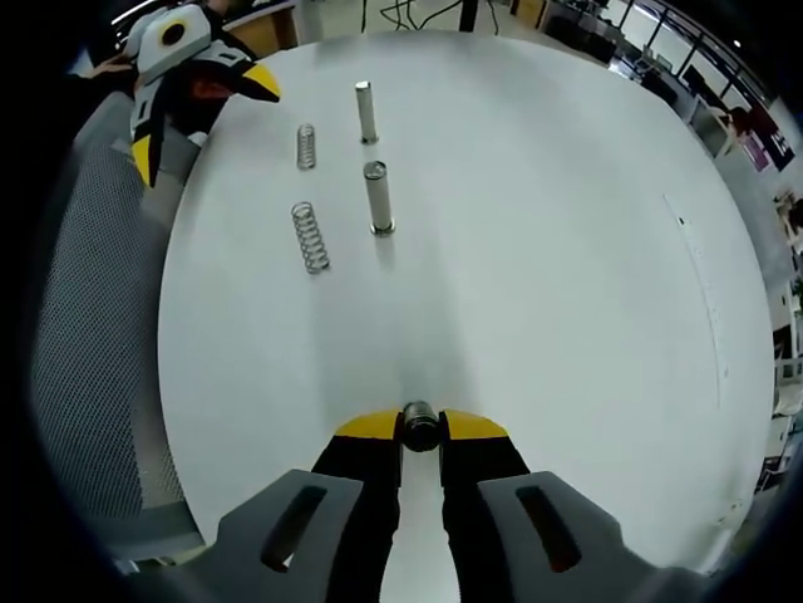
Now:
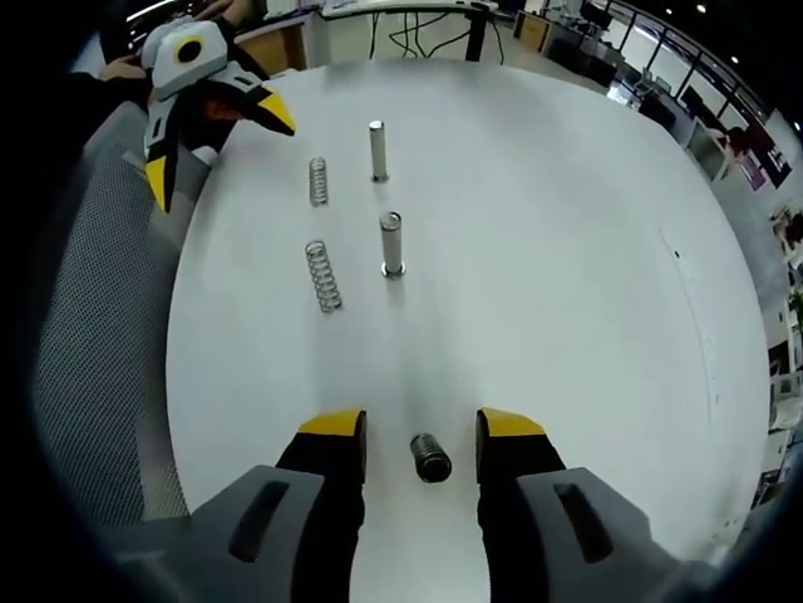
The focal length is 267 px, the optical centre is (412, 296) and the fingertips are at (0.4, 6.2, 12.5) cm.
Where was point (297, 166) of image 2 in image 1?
[287, 136]
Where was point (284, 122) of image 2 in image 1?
[268, 89]
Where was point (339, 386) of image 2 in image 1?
[328, 353]
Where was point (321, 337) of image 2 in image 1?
[309, 300]
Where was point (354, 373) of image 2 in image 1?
[343, 338]
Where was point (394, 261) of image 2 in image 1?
[383, 217]
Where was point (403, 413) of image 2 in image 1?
[395, 380]
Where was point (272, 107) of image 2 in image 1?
[257, 76]
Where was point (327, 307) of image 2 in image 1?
[313, 268]
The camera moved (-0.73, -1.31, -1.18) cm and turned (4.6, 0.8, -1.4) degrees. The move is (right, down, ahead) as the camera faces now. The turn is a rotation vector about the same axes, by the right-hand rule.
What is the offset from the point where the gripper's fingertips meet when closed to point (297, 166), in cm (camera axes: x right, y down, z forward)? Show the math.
In image 1: (287, 136)
Lens distortion: too large to triangulate
Estimated depth ~ 23.1 cm
Right of the camera ~ -11.7 cm
Down from the camera ~ -13.3 cm
Offset = (right, down, depth) - fingertips = (-11.7, -13.3, 23.1) - (0.4, 6.2, 12.5) = (-12.1, -19.5, 10.6) cm
Is that point where the fingertips would close? no
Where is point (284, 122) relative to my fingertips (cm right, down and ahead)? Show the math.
In image 1: (268, 89)
Lens distortion: too large to triangulate
Estimated depth ~ 16.6 cm
Right of the camera ~ -10.5 cm
Down from the camera ~ -14.3 cm
Offset = (right, down, depth) - fingertips = (-10.5, -14.3, 16.6) - (0.4, 6.2, 12.5) = (-10.9, -20.5, 4.1) cm
Is that point where the fingertips would close? no
